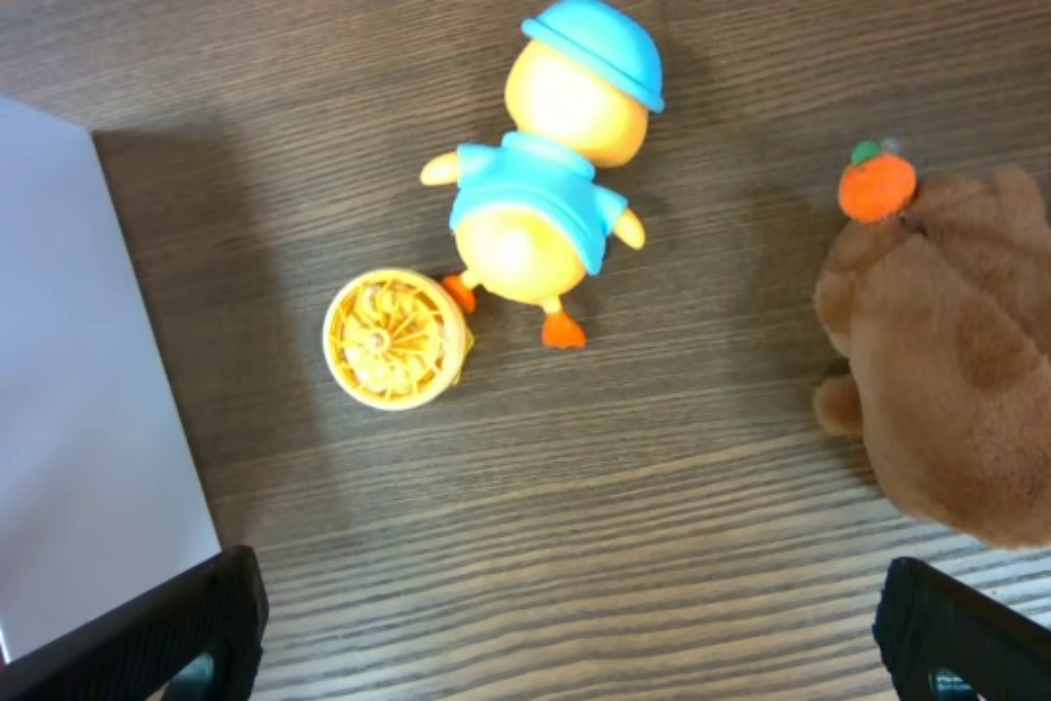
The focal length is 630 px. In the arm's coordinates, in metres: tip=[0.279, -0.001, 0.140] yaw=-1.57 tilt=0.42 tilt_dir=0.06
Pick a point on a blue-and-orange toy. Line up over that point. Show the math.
Blue-and-orange toy: at (534, 217)
Spot straight below the gripper: (594, 433)
Error right in the picture ≈ -0.019 m
Error up in the picture ≈ 0.075 m
Picture right, in the arm's axes = (cos(yaw), sin(yaw)) = (cos(-1.57), sin(-1.57)) = (0.001, -1.000)
Picture up, in the arm's axes = (-sin(yaw), cos(yaw)) = (1.000, 0.001)
Move = error right * picture right + error up * picture up = -0.019 * (0.001, -1.000) + 0.075 * (1.000, 0.001) = (0.075, 0.019) m
Target = tip + move = (0.279, -0.001) + (0.075, 0.019) = (0.354, 0.018) m
Distance to move = sqrt(0.075^2 + 0.019^2) = 0.077 m
Lined up already (within 0.02 m)? 0.077 >= 0.02, so no
